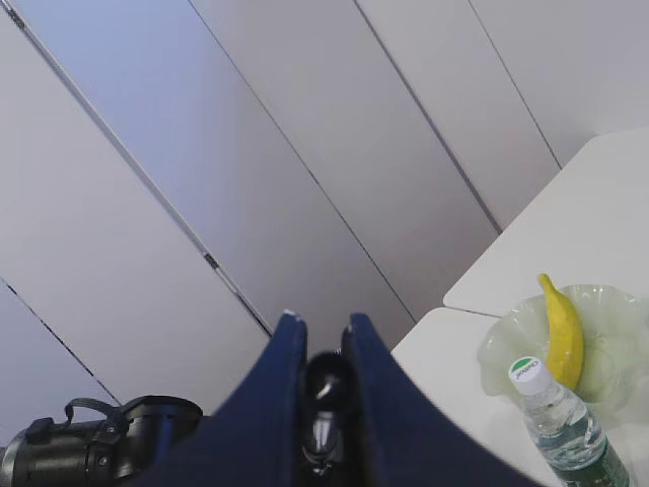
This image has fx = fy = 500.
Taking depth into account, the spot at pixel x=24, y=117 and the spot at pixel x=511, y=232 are 1.12 m apart.
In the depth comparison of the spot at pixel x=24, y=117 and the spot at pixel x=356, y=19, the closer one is the spot at pixel x=24, y=117.
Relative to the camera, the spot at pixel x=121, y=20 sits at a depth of 1.24 m.
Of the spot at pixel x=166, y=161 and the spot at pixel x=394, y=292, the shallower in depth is the spot at pixel x=166, y=161.
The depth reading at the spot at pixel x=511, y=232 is 1.05 m.
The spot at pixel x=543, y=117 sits 1.29 m from the camera.
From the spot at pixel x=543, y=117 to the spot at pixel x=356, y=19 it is 0.62 m.
